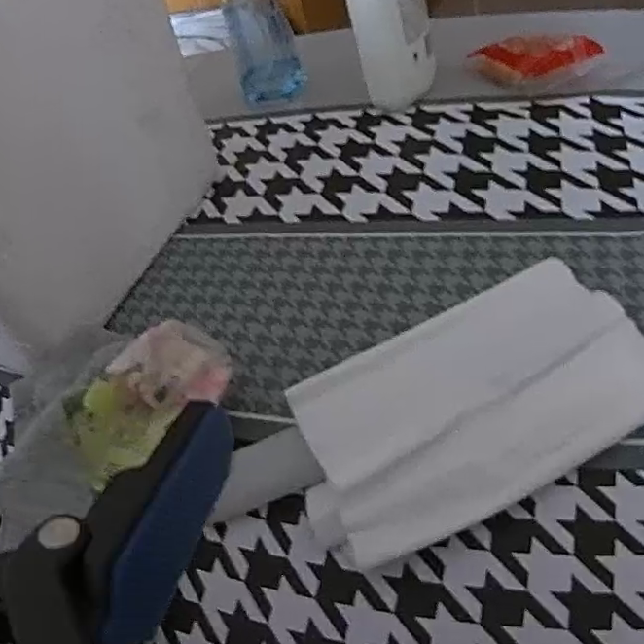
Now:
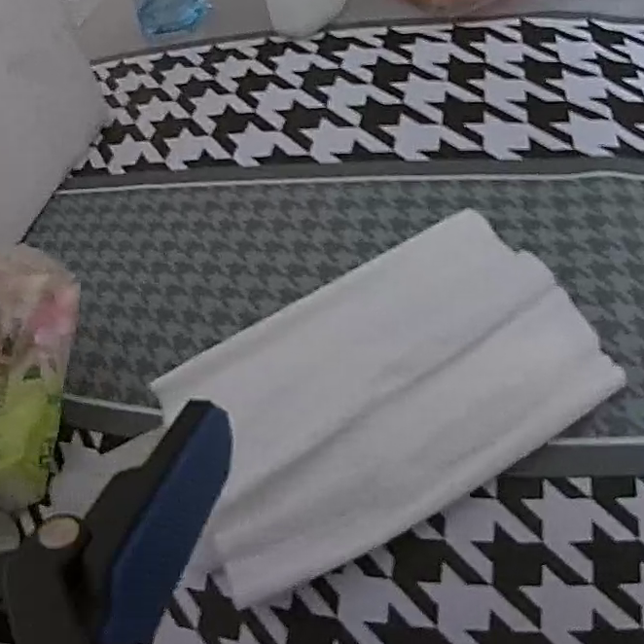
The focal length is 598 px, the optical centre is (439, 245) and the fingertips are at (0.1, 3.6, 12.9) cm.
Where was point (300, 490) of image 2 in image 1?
[409, 478]
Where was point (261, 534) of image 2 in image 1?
[376, 514]
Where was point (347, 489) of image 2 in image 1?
[451, 478]
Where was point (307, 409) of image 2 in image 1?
[416, 414]
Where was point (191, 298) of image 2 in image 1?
[311, 328]
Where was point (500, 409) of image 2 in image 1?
[579, 415]
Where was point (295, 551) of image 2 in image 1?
[405, 527]
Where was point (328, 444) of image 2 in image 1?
[434, 442]
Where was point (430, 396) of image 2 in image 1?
[521, 404]
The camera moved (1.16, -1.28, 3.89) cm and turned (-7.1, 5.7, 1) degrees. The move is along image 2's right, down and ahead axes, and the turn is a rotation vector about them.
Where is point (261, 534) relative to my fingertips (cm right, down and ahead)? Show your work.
Same point in image 1: (376, 514)
Lens distortion: too large to triangulate
Estimated depth ≈ 12.7 cm
Right of the camera ≈ -4.3 cm
Down from the camera ≈ 6.9 cm
Offset = (right, down, depth) − fingertips = (-4.3, 6.9, 12.7) − (0.1, 3.6, 12.9) = (-4.4, 3.3, -0.2) cm
Between the fingers? no
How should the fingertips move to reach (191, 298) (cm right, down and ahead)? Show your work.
Same point in image 1: (311, 328)
Lens distortion: too large to triangulate
Estimated depth ≈ 19.6 cm
Right of the camera ≈ -8.7 cm
Down from the camera ≈ 1.8 cm
Offset = (right, down, depth) − fingertips = (-8.7, 1.8, 19.6) − (0.1, 3.6, 12.9) = (-8.8, -1.8, 6.7) cm
Between the fingers? no
